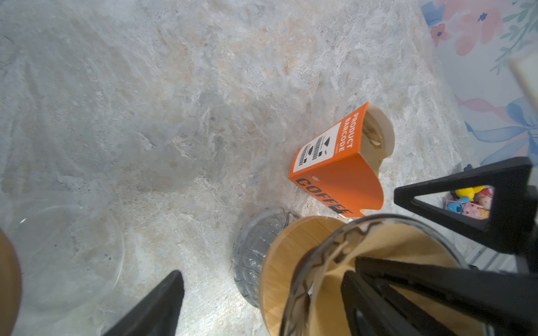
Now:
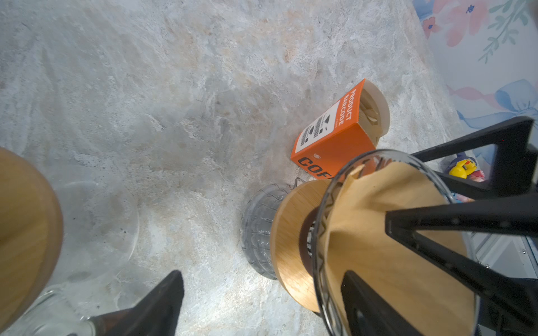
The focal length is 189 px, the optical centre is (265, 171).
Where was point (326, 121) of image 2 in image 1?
[326, 143]
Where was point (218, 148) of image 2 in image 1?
[212, 167]
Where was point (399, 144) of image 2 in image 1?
[404, 160]
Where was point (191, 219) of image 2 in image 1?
[181, 243]
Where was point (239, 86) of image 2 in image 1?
[236, 100]
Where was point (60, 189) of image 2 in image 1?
[41, 213]
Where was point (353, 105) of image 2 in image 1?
[355, 132]
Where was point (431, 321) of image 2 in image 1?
out of view
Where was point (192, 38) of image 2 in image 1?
[186, 49]
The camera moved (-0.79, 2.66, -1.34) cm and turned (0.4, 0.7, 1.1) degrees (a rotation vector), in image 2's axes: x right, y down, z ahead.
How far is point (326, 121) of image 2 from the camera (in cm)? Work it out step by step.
Match in image 1: (326, 143)
Lens distortion: small
With the camera's turn undone = (326, 143) rotated by (-0.4, -0.7, -1.1) degrees = (323, 143)
Shift in y = 143 − 121 = 22 px
Pixels from centre = 143 − 171 = -28 px
Depth = (focal length × move down − pixels from centre × move ahead) / shift = (189 × 2.66 − (-28) × (-1.34)) / 22 = (502.74 − 37.52) / 22 = 465.22 / 22 = 21.1 cm
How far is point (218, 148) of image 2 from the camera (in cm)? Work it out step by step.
Match in image 1: (212, 167)
Lens distortion: small
With the camera's turn undone = (212, 167) rotated by (-0.4, -0.7, -1.1) degrees = (209, 169)
Shift in y = 169 − 148 = 21 px
Pixels from centre = 169 − 171 = -2 px
Depth = (focal length × move down − pixels from centre × move ahead) / shift = (189 × 2.66 − (-2) × (-1.34)) / 21 = (502.74 − 2.68) / 21 = 500.06 / 21 = 23.8 cm
